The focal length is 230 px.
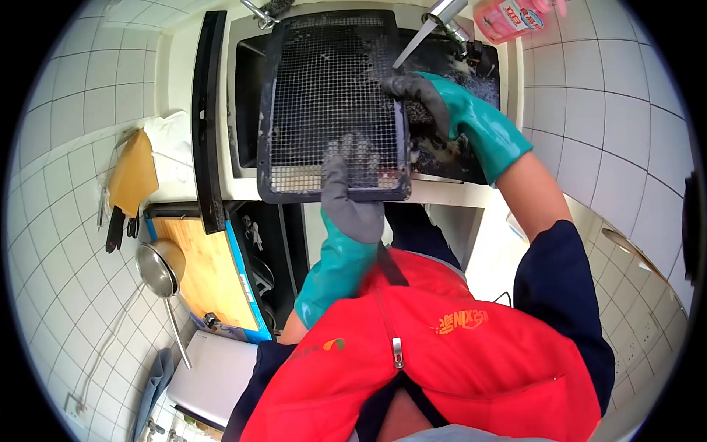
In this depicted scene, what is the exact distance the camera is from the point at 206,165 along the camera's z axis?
0.445 metres

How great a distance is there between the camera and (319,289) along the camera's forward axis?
0.344 meters

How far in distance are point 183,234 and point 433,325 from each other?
0.687 meters

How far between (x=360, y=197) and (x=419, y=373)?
0.278m

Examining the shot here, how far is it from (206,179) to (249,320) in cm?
50.8

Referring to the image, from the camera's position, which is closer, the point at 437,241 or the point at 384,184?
the point at 384,184

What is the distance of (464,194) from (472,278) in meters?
0.317

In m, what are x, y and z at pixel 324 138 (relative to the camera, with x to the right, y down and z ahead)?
(-0.051, -0.155, 0.364)

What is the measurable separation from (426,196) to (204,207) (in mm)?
555

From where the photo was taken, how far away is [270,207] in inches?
36.17

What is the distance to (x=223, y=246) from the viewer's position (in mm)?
551

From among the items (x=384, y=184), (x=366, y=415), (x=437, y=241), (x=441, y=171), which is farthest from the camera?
(x=437, y=241)

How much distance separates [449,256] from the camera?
2.001 ft

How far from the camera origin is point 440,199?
537 millimetres

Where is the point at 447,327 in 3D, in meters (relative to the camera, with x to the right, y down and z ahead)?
(0.102, 0.108, 0.217)

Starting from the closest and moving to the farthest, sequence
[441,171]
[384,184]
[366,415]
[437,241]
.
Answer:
[366,415]
[384,184]
[441,171]
[437,241]

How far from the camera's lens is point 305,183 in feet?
1.212

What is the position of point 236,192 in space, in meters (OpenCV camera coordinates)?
(-0.313, -0.097, 0.542)

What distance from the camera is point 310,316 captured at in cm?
34.3

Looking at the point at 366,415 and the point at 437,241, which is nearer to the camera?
the point at 366,415

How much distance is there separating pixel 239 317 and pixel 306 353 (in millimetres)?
620

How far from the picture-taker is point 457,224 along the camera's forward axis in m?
0.853
